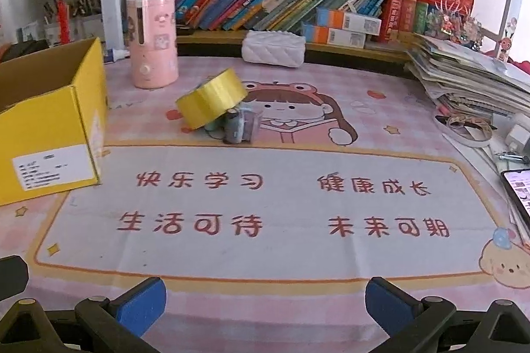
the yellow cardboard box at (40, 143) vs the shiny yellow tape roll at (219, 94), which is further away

The shiny yellow tape roll

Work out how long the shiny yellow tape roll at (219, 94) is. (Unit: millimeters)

84 millimeters

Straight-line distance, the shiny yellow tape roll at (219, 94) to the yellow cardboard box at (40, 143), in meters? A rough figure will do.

0.21 meters

